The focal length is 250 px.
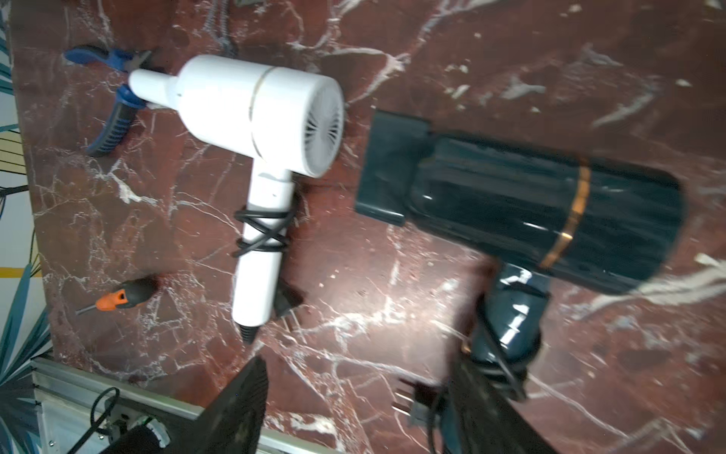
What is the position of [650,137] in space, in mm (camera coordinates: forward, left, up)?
(158, -183, 50)

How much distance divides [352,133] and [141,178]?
27.1 centimetres

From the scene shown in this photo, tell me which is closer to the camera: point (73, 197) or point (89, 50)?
point (89, 50)

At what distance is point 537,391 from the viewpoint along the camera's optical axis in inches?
7.60

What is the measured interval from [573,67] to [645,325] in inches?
6.51

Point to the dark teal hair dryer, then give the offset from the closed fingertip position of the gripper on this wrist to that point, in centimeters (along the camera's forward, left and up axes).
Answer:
(531,204), offset (3.4, -8.8, 6.0)

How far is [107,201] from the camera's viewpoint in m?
0.333

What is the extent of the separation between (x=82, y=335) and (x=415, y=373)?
0.494 m

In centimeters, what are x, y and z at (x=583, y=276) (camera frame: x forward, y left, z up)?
(12.7, -11.3, -2.5)

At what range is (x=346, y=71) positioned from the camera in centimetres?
21.5

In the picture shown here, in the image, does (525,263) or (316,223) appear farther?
(316,223)

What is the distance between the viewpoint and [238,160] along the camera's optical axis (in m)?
0.259

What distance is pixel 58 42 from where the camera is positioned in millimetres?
331

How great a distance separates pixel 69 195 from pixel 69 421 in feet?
1.137

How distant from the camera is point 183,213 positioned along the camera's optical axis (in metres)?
0.291

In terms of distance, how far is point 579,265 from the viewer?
0.125 m

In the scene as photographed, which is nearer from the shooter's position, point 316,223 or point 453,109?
point 453,109

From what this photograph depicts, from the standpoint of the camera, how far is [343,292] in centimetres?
23.7
